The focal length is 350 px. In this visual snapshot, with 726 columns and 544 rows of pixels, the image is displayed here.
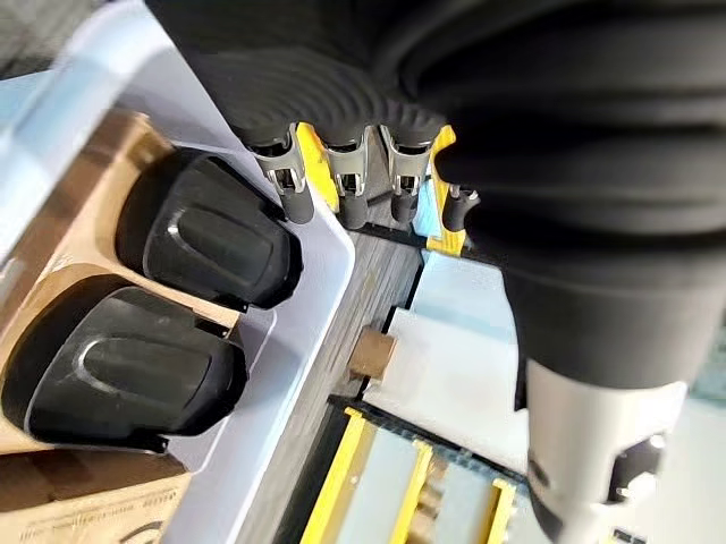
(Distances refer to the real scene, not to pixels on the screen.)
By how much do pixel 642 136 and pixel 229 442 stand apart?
0.550 metres

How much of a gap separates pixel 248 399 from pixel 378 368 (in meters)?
0.936

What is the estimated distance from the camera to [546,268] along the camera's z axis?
5.4 cm

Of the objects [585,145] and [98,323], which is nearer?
[585,145]

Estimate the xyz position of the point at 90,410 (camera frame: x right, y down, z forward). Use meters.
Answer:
(-0.246, 0.104, 0.313)

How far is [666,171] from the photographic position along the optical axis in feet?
0.141

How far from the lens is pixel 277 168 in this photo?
13.2cm

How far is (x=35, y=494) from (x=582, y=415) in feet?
1.297

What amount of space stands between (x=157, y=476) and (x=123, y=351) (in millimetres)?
145

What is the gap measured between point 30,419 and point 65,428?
1.32 inches

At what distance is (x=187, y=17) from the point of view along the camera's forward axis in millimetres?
62

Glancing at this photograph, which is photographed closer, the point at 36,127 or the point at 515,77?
the point at 515,77

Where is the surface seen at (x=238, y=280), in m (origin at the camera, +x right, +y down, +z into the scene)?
(-0.155, -0.015, 0.419)

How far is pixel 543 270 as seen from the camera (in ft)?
0.177

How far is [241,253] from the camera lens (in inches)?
16.02

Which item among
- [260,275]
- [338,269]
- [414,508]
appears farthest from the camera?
[414,508]

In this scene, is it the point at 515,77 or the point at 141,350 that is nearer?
the point at 515,77

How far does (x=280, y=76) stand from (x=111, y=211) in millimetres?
290

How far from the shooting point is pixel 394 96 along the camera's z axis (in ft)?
0.235

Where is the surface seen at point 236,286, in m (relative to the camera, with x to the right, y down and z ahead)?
(-0.158, -0.008, 0.419)

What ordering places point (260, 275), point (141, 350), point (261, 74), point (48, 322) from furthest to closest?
point (260, 275) → point (141, 350) → point (48, 322) → point (261, 74)

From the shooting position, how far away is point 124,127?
28.5cm

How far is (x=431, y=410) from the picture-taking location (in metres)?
1.446
